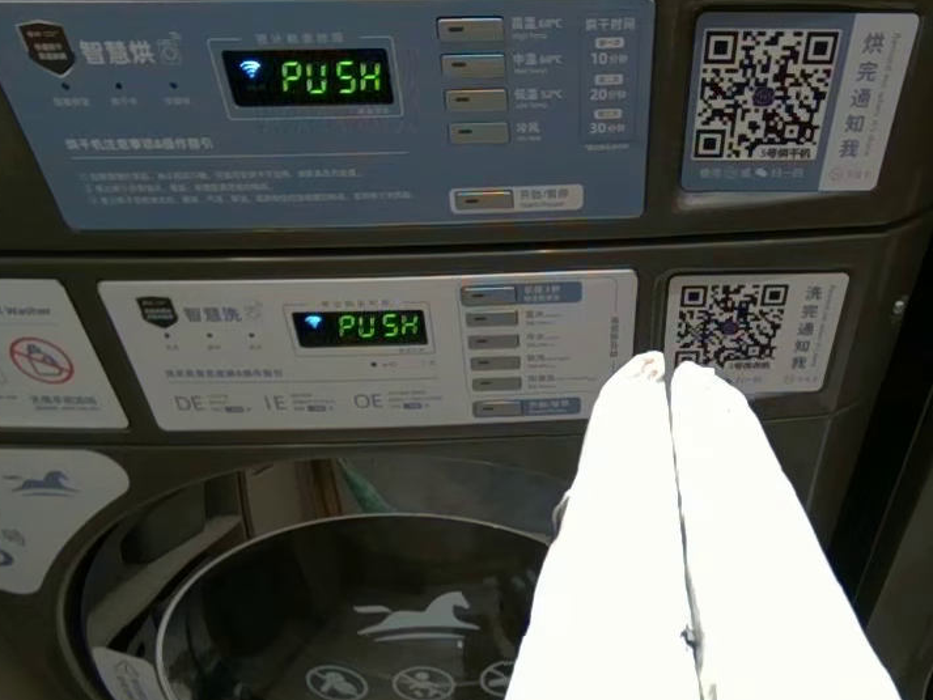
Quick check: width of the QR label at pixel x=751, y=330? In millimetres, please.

Somewhere near 102 millimetres.

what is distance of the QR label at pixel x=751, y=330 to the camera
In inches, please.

20 inches.

